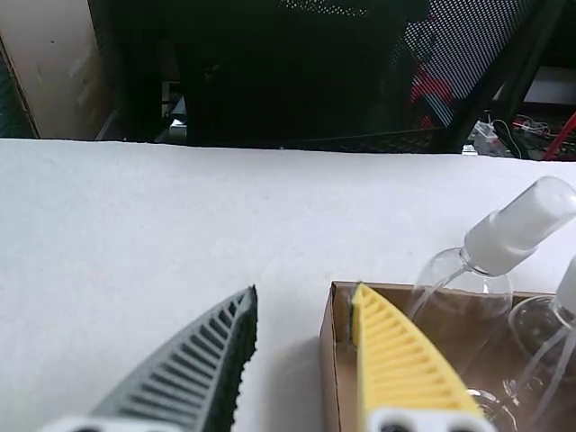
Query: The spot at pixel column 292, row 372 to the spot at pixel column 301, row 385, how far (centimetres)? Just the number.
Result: 0.9
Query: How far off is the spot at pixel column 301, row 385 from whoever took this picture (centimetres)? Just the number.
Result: 23.2
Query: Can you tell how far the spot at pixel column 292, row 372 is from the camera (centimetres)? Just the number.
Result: 23.6
